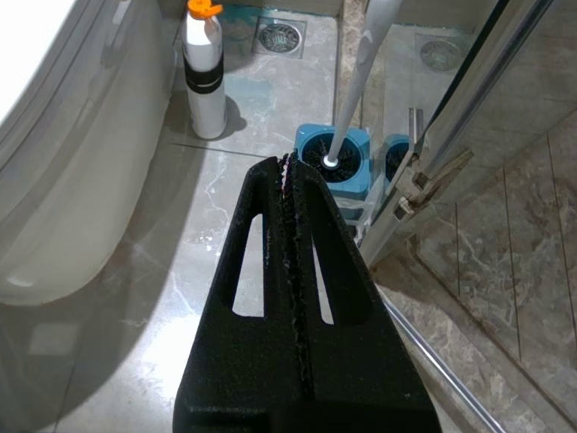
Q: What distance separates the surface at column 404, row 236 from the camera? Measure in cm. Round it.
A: 57 centimetres
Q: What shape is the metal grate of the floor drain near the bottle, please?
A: The grate is round, set in a square frame.
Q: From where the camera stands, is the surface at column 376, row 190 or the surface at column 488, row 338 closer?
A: the surface at column 376, row 190
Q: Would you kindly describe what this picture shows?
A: A black gripper points down at a bathroom's grey tiled floor, with a white bottle with an orange top, a toilet brush in a blue holder, a floor drain, a glass panel and a large white fixture around it.
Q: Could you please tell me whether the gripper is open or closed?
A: It appears closed.
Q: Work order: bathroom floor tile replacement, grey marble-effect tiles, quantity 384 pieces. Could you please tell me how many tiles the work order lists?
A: The work order lists 384 pieces.
